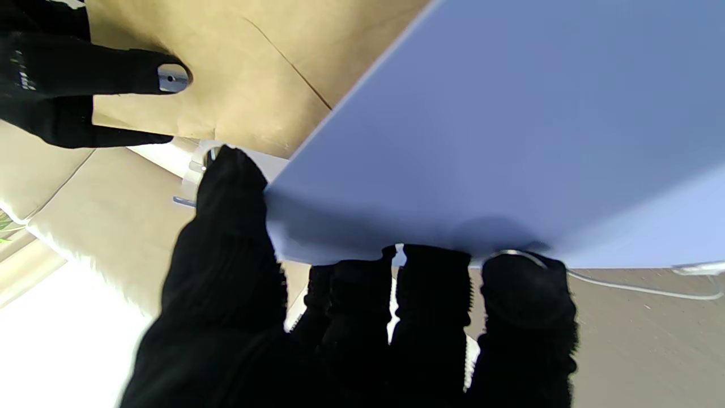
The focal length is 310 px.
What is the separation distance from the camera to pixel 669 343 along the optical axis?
25.2 cm

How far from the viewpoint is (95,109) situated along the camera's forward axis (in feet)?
0.566

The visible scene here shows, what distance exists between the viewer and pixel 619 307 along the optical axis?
25.7cm

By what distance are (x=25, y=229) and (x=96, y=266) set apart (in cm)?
14.4

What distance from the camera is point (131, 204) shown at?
1.715 ft

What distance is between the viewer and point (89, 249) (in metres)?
0.476

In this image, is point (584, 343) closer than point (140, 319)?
Yes

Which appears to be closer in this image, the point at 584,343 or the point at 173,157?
the point at 584,343

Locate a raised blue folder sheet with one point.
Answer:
(481,141)

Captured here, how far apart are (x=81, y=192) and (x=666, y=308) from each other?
0.767 meters

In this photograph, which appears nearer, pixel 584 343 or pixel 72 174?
pixel 584 343

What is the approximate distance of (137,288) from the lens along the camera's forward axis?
449 millimetres

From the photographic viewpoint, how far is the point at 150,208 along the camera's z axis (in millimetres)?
523

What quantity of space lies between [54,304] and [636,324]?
683 mm

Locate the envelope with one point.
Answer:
(255,68)

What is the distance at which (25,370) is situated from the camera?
15.02 inches

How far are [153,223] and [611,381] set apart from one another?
664mm

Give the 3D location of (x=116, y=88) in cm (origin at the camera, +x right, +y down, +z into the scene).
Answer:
(-11.0, -5.7, 14.4)

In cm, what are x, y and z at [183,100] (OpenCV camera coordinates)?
(-10.1, -6.5, 18.5)
